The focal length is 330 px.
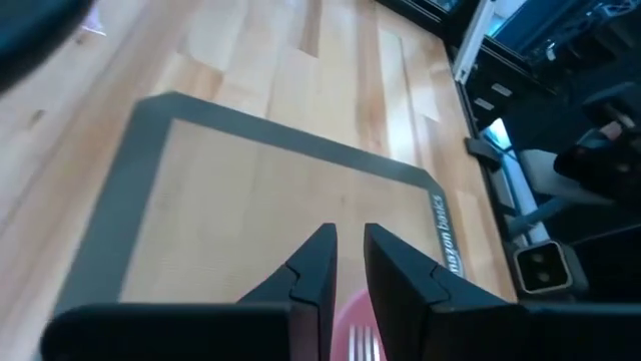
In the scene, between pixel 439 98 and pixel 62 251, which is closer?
pixel 62 251

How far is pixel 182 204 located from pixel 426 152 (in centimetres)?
27.5

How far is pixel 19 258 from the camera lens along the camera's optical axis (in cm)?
16.5

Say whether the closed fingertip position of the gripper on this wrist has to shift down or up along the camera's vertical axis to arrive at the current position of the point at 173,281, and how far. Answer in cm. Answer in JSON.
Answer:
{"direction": "down", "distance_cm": 3.9}

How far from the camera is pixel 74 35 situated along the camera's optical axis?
0.244 m

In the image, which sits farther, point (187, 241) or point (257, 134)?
point (257, 134)

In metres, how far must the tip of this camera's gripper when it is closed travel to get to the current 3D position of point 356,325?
0.134

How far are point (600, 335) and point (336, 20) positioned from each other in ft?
1.549

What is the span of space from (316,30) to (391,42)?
0.136 m

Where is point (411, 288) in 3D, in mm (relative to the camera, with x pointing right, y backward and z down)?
(18, -65, 21)

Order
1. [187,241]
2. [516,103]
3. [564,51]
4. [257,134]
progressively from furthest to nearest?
1. [516,103]
2. [564,51]
3. [257,134]
4. [187,241]

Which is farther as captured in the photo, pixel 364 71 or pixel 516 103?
pixel 516 103

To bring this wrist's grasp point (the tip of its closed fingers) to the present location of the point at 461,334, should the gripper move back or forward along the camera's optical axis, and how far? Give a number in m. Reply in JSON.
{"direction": "back", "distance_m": 0.062}

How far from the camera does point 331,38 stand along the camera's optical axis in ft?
1.357

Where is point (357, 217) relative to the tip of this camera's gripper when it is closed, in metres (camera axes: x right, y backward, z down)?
(0.020, -0.174, 0.010)

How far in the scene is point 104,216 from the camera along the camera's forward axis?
0.193m

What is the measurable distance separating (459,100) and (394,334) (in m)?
0.486

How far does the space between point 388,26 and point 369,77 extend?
0.162m

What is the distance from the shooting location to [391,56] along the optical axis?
18.24 inches

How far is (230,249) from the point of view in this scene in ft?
0.717

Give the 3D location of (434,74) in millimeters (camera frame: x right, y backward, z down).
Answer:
(173, -502, -169)

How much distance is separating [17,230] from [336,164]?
0.734 ft

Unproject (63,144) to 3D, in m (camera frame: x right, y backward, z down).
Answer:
(-0.163, -0.202, -0.025)

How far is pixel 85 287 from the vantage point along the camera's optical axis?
0.565 feet

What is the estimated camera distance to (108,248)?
0.610ft

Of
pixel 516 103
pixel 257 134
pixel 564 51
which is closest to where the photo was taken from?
pixel 257 134

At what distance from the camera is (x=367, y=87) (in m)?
0.394
